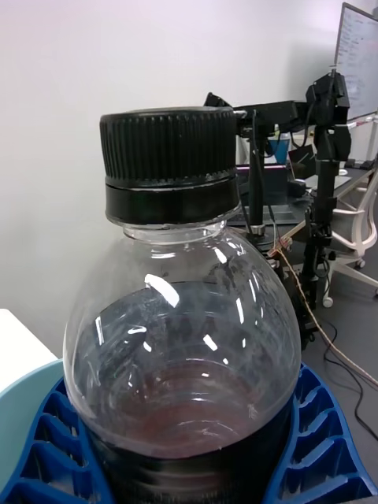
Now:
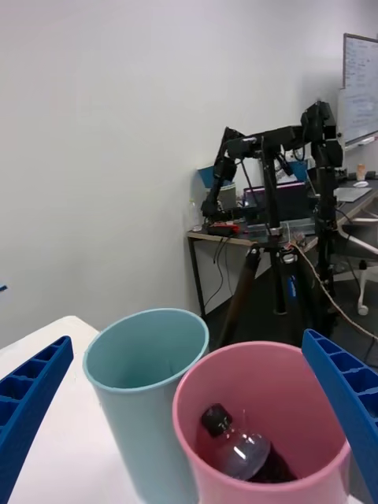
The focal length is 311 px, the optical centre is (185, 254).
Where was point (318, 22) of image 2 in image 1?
out of view
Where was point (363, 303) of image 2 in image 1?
[328, 295]
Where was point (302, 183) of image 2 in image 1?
[282, 165]
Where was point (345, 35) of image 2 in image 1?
[344, 5]
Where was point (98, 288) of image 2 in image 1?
[49, 266]
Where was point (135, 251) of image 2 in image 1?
[94, 226]
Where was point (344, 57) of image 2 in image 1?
[340, 30]
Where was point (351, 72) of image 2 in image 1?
[344, 49]
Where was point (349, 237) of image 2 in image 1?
hidden
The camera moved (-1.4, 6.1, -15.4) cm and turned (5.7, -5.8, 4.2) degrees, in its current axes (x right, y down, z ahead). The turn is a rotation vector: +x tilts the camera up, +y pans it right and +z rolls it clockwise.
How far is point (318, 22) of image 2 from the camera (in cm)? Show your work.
Same point in image 1: out of view, so can't triangulate
Estimated depth: about 265.3 cm
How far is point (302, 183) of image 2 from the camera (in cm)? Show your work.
Same point in image 1: (282, 165)
Lens distortion: small
Without the rotation = (282, 165) rotated by (-5.7, 5.8, -4.2) degrees = (309, 187)
Disparity in x = 309 - 302 = 7 px, too small to triangulate
Estimated depth: about 177.3 cm
